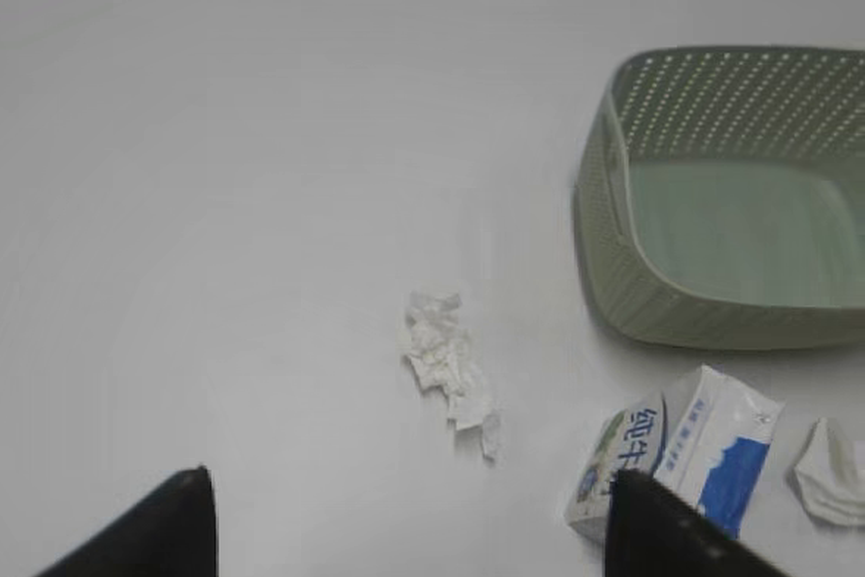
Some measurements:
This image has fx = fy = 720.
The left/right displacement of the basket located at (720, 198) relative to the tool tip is 19.9 centimetres right.
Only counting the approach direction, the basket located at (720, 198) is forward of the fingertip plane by 35.9 centimetres.
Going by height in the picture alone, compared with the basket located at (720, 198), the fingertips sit lower.
